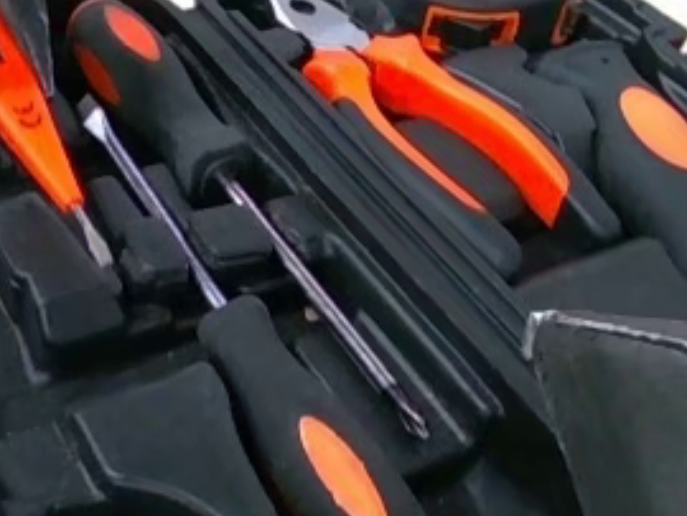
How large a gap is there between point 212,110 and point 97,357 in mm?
98

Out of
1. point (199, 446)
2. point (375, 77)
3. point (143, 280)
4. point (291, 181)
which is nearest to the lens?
point (199, 446)

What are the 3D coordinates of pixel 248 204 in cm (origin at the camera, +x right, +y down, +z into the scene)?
(-2.5, -1.4, 26.7)

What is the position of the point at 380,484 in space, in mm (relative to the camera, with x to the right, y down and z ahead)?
(8, 46, 207)

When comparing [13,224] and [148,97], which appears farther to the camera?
[148,97]

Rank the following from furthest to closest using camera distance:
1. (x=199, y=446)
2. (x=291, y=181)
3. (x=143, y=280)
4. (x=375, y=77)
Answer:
(x=375, y=77) → (x=291, y=181) → (x=143, y=280) → (x=199, y=446)

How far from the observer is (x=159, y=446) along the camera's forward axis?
0.204m

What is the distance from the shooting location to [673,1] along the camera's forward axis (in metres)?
0.440

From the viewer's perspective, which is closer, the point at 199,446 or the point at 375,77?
the point at 199,446

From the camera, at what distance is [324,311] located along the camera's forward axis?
0.248 m

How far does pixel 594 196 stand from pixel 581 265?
2.9 centimetres

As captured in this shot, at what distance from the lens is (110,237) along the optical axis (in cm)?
25.4

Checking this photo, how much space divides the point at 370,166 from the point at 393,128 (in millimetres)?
27

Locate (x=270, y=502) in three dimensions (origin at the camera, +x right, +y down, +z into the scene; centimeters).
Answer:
(-1.5, 5.0, 20.6)

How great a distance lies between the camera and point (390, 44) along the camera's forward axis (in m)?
0.324

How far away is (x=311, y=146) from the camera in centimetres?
28.4

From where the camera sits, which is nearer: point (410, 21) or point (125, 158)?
point (125, 158)

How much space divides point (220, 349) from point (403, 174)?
0.081 m

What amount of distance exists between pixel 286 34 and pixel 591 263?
122mm

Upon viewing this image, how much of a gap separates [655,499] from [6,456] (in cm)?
15.0

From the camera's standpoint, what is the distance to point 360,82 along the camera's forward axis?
0.307 m

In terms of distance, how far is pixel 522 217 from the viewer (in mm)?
293

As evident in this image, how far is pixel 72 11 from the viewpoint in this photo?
1.046 ft
